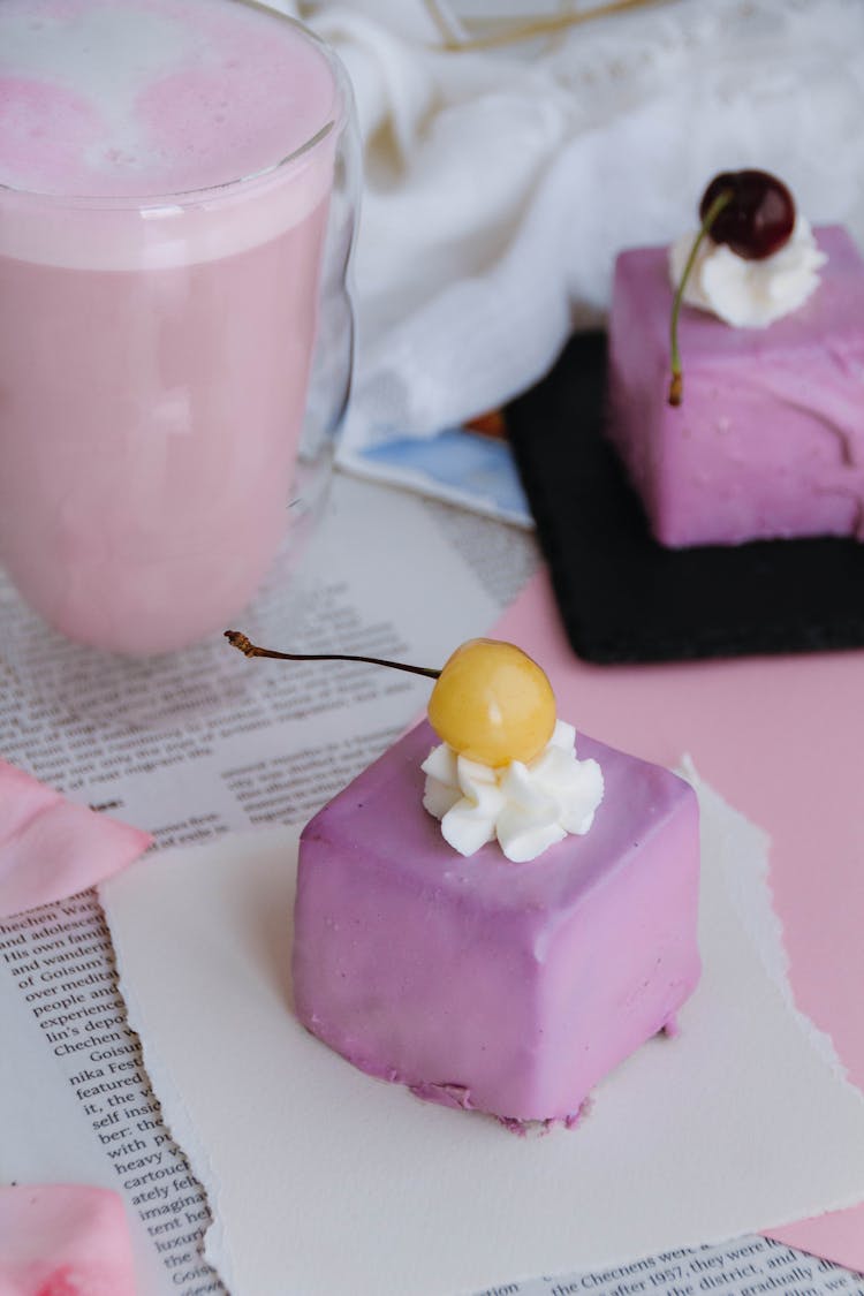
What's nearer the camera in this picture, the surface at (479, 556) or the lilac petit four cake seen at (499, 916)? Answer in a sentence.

Depth-wise, of the surface at (479, 556) and the lilac petit four cake seen at (499, 916), the nearer is the lilac petit four cake seen at (499, 916).

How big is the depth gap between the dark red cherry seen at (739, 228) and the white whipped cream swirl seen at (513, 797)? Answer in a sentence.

Depth-wise, the dark red cherry seen at (739, 228) exceeds the white whipped cream swirl seen at (513, 797) by 12.9 cm.

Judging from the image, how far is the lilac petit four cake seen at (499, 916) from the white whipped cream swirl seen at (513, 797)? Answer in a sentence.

The lilac petit four cake seen at (499, 916) and the white whipped cream swirl seen at (513, 797) are 2.1 cm apart.

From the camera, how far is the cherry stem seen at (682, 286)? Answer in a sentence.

In this image, the depth of the cherry stem seen at (682, 286) is roughly 57.0 cm.

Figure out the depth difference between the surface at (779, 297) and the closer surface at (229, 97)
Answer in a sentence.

Relative to the camera, the surface at (779, 297) is deeper than the surface at (229, 97) by 8.4 cm.

